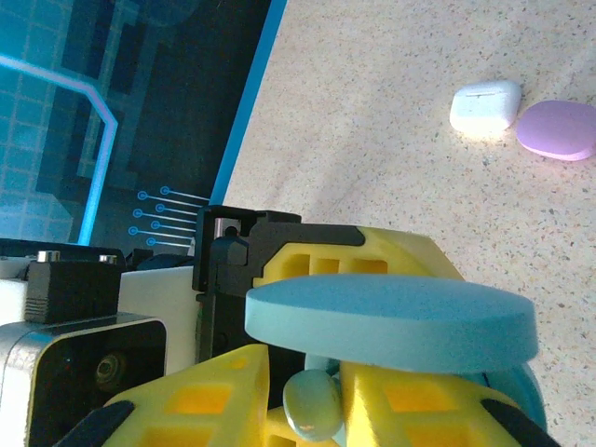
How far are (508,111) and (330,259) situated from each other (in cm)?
29.0

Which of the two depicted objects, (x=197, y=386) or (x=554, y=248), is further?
(x=554, y=248)

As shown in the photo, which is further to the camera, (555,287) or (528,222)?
(528,222)

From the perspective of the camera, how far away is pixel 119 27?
58.4 cm

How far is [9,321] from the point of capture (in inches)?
3.90

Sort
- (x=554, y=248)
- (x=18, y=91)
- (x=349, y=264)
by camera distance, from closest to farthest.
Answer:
(x=349, y=264) → (x=554, y=248) → (x=18, y=91)

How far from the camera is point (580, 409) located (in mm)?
261

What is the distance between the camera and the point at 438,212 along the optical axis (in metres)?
0.368

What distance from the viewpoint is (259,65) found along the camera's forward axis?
69.2cm

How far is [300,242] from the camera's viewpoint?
0.368ft

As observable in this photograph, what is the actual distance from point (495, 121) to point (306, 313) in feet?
1.069

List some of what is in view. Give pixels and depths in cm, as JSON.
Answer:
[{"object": "purple case", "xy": [558, 130], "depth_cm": 27.5}, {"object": "closed case", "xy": [484, 106], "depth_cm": 32.5}]

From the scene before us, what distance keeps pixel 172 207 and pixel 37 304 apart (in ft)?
2.232

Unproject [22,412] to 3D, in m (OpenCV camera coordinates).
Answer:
(-0.059, 0.039, 0.077)

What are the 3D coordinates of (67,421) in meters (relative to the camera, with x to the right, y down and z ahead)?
(-0.054, 0.045, 0.084)

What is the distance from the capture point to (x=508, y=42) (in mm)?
338

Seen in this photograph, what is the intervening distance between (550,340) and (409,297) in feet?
0.945

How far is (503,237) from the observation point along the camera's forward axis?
12.49 inches
